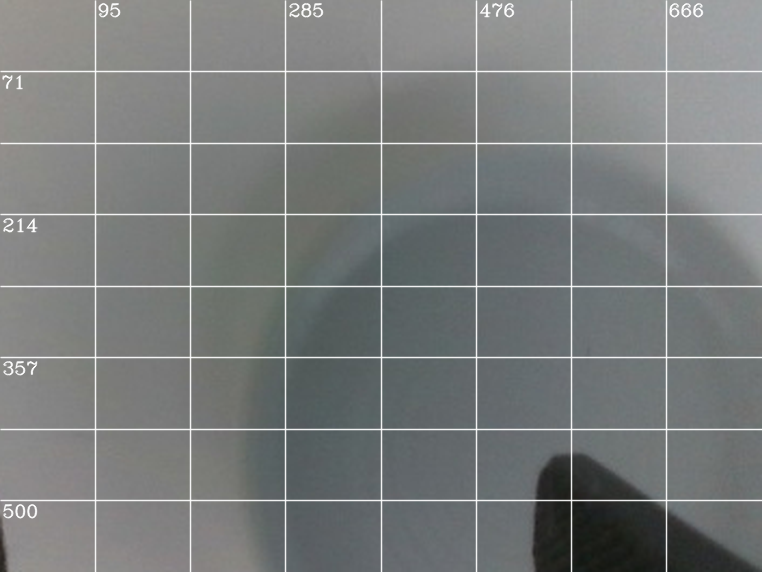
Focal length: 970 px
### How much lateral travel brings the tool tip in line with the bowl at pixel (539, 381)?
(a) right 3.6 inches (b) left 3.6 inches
(a)

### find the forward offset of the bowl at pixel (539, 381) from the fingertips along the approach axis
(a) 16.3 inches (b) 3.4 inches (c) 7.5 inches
(c)

